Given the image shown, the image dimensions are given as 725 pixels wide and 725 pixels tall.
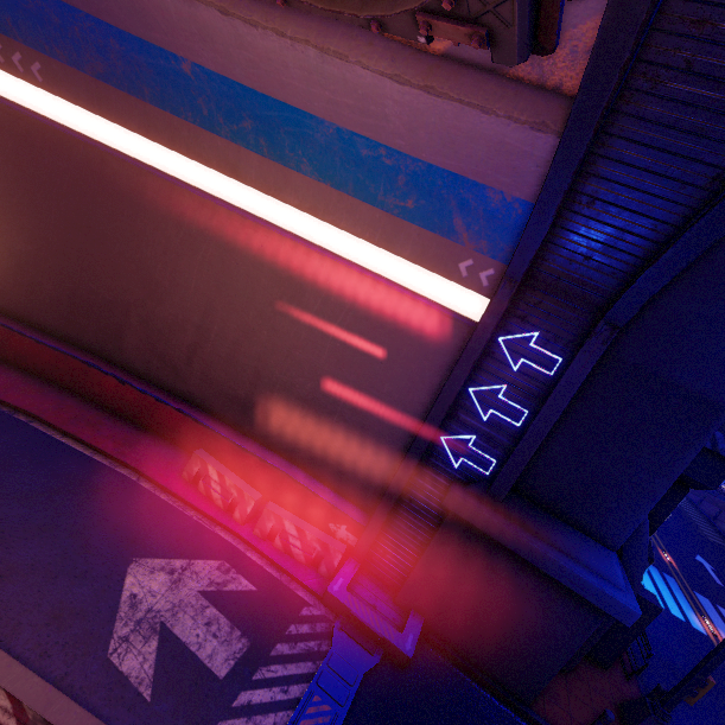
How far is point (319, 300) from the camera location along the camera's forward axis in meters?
10.9

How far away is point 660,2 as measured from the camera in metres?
3.46

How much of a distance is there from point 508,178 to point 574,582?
8.50m

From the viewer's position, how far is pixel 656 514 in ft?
37.2

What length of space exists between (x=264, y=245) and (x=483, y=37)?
7972 millimetres

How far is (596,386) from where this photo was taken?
27.4ft

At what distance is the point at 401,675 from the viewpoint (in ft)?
29.0

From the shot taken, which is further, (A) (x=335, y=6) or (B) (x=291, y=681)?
(B) (x=291, y=681)

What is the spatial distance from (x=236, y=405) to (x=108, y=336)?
4953mm

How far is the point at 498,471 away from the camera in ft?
29.9

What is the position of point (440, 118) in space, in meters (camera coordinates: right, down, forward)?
(1.37, -4.28, 6.72)

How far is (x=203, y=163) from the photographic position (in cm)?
1044

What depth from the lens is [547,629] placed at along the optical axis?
888 centimetres

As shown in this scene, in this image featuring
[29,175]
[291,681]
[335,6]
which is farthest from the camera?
[29,175]

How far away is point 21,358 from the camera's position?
12.4 meters

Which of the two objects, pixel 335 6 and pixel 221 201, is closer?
pixel 335 6

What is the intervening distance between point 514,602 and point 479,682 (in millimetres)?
2448

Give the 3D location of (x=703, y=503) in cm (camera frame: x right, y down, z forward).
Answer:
(3187, 1324, 3578)

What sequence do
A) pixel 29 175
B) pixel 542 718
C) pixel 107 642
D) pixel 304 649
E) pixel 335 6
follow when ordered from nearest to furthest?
1. pixel 335 6
2. pixel 107 642
3. pixel 304 649
4. pixel 542 718
5. pixel 29 175

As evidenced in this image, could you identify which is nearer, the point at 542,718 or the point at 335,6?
the point at 335,6

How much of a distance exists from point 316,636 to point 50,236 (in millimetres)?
13865

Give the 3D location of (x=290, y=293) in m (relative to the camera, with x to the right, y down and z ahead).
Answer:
(-2.11, -2.00, 11.04)

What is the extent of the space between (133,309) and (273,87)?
7.97m
